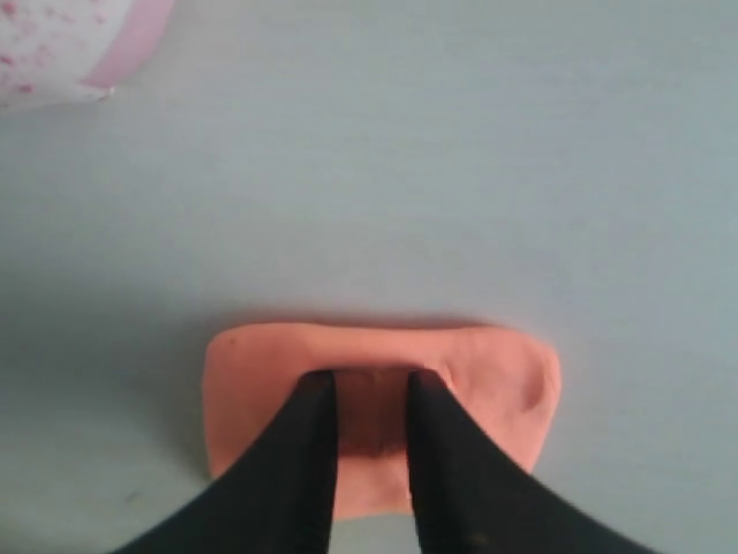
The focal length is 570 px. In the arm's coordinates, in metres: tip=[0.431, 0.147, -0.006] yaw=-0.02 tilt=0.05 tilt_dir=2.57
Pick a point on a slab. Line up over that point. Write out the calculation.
Slab: pixel (490, 372)
Going straight down, the gripper lands at: (374, 411)
Gap right in the image: about 0.024 m
Gap up in the image: about 0.008 m
Image right, in the arm's axes = (cos(yaw), sin(yaw)) = (cos(-0.02), sin(-0.02)) = (1.000, -0.020)
Image up, in the arm's axes = (-sin(yaw), cos(yaw)) = (0.020, 1.000)
Move = gap right * image right + gap up * image up = 0.024 * (1.000, -0.020) + 0.008 * (0.020, 1.000) = (0.024, 0.008) m
New position = tip + move = (0.431, 0.147) + (0.024, 0.008) = (0.455, 0.155) m
Length of the move = sqrt(0.024^2 + 0.008^2) = 0.025 m
Lined up already (within 0.02 m)? 0.025 >= 0.02, so no
